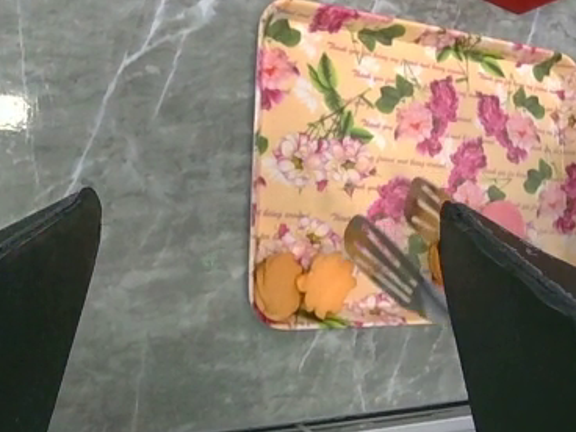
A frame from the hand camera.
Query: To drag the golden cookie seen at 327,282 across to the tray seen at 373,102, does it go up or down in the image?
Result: Up.
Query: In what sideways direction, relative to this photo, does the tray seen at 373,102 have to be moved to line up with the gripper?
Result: Left.
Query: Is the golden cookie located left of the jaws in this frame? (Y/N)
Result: N.
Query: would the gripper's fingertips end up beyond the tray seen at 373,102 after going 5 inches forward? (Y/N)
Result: N.
